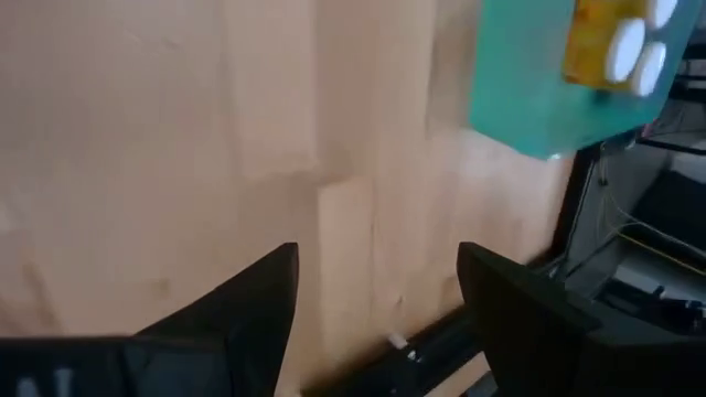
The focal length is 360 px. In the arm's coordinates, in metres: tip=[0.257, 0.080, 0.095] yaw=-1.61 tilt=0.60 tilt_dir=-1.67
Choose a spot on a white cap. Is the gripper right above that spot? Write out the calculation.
White cap: at (629, 38)
Where the gripper would land: (257, 165)
Offset right in the picture ~ 0.276 m
Offset up in the picture ~ 0.069 m
Picture right, in the arm's axes = (cos(yaw), sin(yaw)) = (cos(-1.61), sin(-1.61)) = (-0.039, -0.999)
Picture up, in the arm's axes = (-sin(yaw), cos(yaw)) = (0.999, -0.039)
Move = offset right * picture right + offset up * picture up = 0.276 * (-0.039, -0.999) + 0.069 * (0.999, -0.039) = (0.058, -0.278) m
New position = tip + move = (0.257, 0.080) + (0.058, -0.278) = (0.315, -0.198) m
Length of the move = sqrt(0.058**2 + (-0.278)**2) = 0.284 m
Lined up (within 0.02 m)? 0.284 >= 0.02, so no
